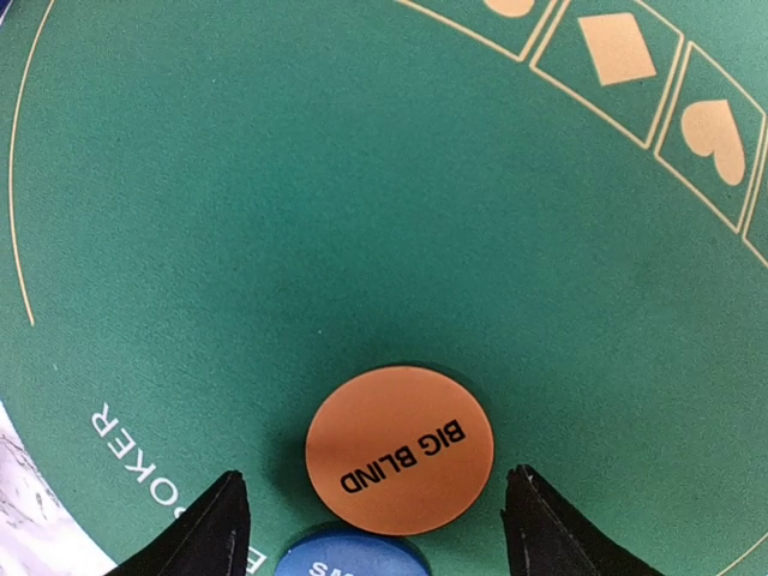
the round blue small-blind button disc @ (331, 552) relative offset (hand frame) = 0.5 inches left, 1.0 inches down, 0.2 inches back.
